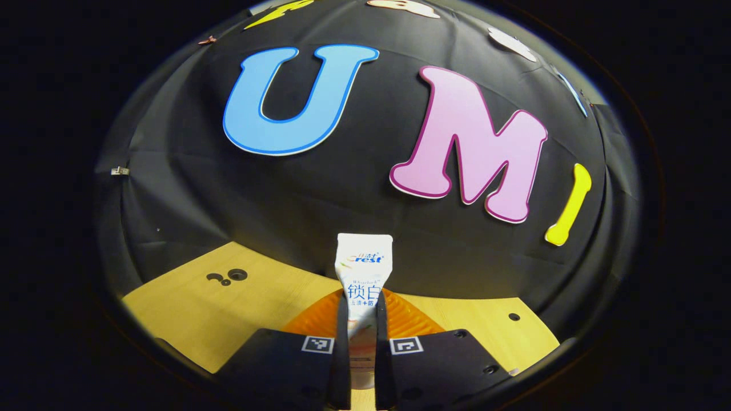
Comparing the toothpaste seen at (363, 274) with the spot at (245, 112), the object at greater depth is the spot at (245, 112).
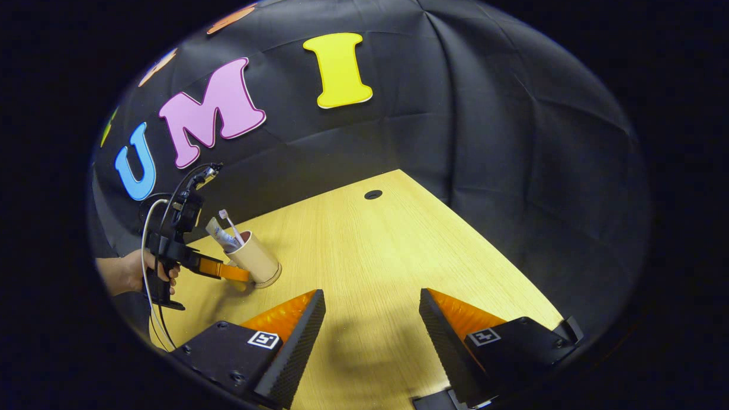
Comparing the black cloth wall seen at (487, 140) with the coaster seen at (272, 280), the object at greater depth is the black cloth wall.
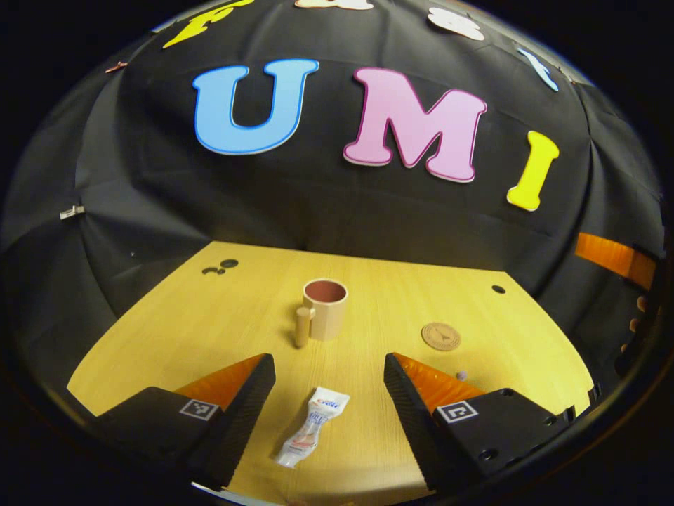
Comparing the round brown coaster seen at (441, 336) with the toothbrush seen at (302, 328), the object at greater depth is the round brown coaster.
